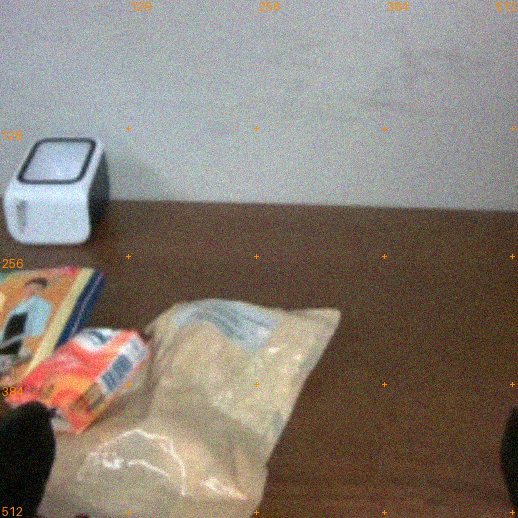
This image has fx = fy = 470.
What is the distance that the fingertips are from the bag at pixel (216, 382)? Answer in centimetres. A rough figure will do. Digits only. 22
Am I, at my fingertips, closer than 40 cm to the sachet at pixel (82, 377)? Yes.
